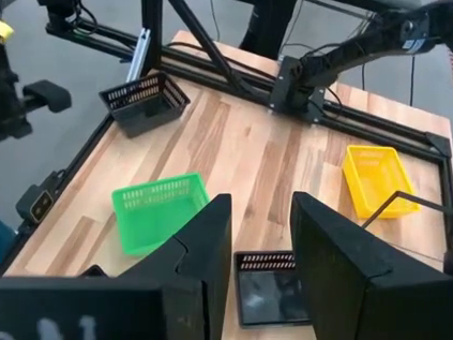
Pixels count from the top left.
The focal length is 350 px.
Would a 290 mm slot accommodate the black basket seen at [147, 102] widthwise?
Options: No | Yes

Yes

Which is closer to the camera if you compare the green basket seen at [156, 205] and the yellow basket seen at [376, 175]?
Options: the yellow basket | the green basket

the green basket

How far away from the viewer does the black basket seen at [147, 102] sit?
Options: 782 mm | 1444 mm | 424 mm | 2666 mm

782 mm

